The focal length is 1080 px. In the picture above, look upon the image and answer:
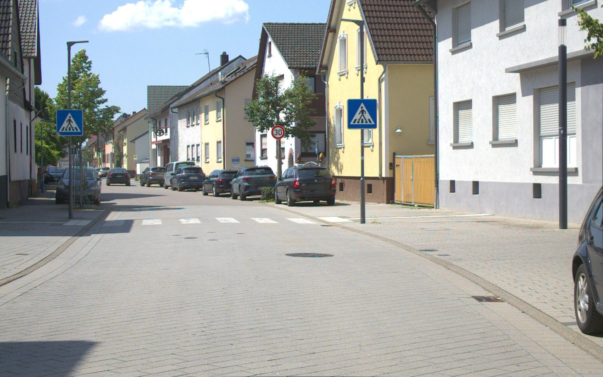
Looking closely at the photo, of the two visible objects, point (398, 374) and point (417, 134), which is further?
point (417, 134)

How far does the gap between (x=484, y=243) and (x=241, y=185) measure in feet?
109

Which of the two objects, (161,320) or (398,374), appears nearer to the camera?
(398,374)

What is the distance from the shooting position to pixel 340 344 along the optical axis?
8.87m

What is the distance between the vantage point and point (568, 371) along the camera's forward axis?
7.96 m

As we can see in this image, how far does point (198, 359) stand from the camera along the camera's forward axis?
27.0ft

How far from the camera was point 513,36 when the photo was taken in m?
28.7

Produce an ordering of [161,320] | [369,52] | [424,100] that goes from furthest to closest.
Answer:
1. [369,52]
2. [424,100]
3. [161,320]

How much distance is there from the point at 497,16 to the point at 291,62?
2610 centimetres

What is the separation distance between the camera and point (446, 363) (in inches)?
325

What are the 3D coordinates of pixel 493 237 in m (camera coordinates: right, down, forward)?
(3.78, 1.01, 20.94)

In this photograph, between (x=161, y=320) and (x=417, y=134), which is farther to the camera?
(x=417, y=134)

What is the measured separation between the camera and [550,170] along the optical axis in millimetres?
26430

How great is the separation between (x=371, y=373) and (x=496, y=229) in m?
15.4

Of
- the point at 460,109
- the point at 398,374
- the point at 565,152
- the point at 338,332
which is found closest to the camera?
the point at 398,374

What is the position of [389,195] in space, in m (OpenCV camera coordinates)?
(3.34, 0.41, 39.84)

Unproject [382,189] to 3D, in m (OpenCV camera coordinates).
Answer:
(3.16, 0.19, 40.92)

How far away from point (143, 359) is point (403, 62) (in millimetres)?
31737

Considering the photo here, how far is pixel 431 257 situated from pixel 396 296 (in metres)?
5.25

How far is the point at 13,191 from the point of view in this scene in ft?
122

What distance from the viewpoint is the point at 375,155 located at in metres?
41.4

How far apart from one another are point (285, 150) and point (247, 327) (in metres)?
47.3

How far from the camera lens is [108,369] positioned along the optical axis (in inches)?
309
